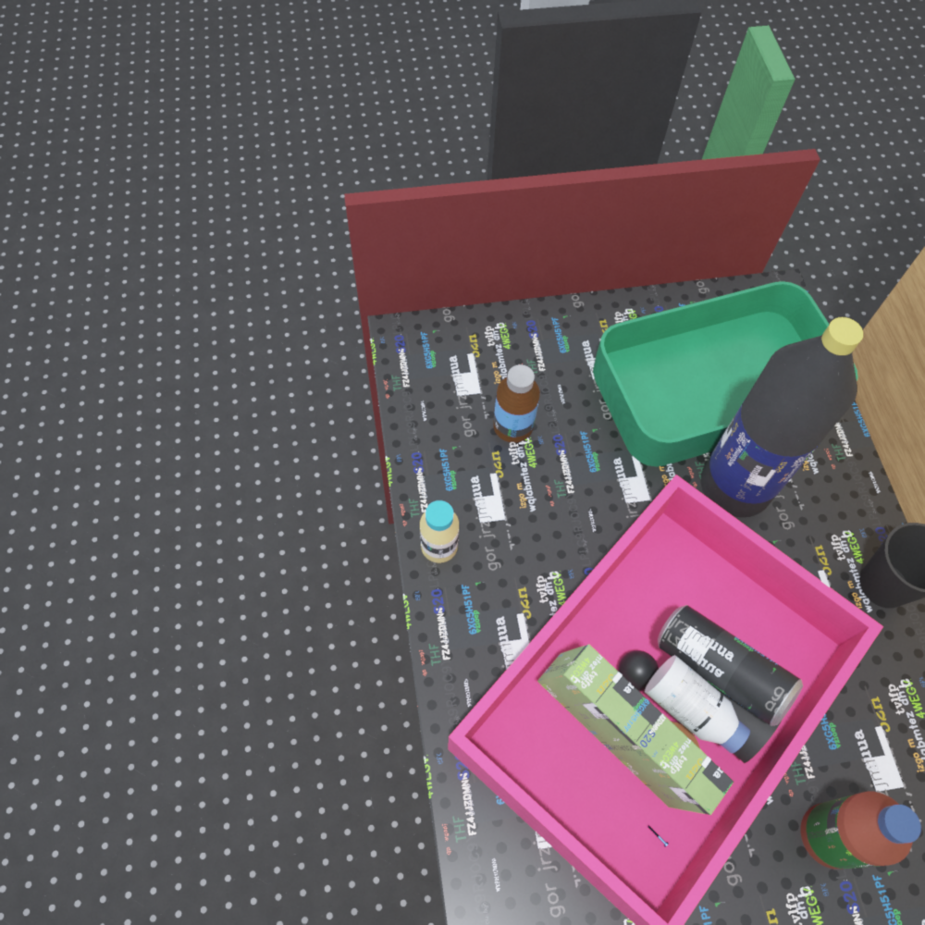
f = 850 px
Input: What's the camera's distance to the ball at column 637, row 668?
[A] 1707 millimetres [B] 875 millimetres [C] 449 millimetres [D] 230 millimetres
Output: [B] 875 millimetres
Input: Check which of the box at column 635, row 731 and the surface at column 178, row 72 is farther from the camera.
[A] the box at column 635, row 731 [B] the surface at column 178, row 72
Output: [B] the surface at column 178, row 72
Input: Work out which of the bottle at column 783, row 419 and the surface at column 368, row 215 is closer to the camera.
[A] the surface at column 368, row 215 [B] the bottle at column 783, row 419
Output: [B] the bottle at column 783, row 419
